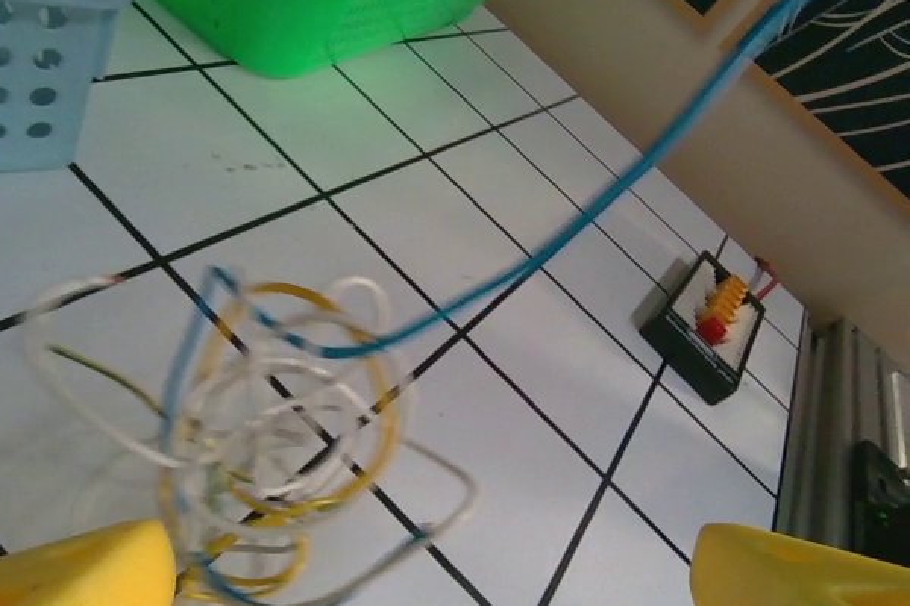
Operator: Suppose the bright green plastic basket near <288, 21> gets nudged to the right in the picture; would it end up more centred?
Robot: yes
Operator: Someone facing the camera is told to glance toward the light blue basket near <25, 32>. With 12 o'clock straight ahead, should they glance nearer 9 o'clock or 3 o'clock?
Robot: 3 o'clock
